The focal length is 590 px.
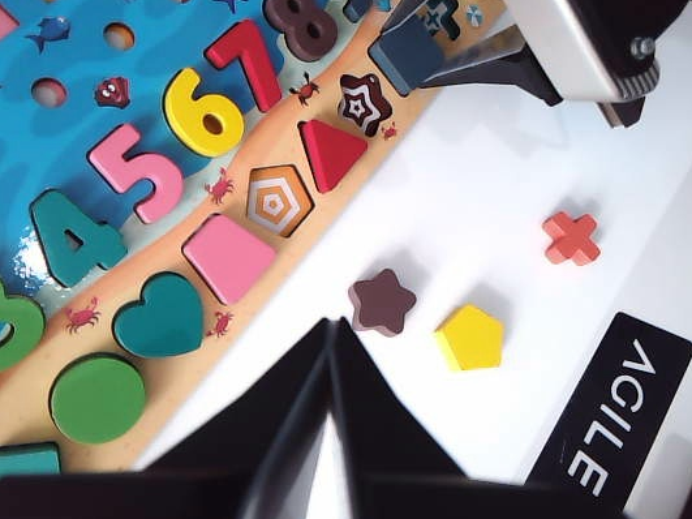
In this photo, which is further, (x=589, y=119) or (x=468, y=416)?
(x=589, y=119)

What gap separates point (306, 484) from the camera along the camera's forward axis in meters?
0.114

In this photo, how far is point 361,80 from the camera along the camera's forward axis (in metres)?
0.318

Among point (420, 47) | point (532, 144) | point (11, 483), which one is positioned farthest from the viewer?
point (532, 144)

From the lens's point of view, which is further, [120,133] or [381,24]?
[381,24]

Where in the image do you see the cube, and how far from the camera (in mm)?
[404, 54], 320 mm

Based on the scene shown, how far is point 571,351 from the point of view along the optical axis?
336 millimetres

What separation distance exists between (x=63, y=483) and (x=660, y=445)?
1.321ft

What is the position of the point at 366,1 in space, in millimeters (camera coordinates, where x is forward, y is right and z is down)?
(315, 11, -138)

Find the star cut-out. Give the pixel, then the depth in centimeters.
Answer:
(364, 103), 31.9 centimeters

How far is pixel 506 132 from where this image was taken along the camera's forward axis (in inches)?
13.92

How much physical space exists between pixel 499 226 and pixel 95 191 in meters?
0.213

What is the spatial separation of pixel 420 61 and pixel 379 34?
0.027m

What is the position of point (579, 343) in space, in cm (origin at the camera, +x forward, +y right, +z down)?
(33.9, 13.5, 4.9)

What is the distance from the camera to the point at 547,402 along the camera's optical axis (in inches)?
12.77

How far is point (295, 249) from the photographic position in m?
0.292

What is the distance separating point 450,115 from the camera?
34.2cm

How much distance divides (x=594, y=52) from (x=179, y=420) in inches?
8.56

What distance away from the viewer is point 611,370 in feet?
1.247
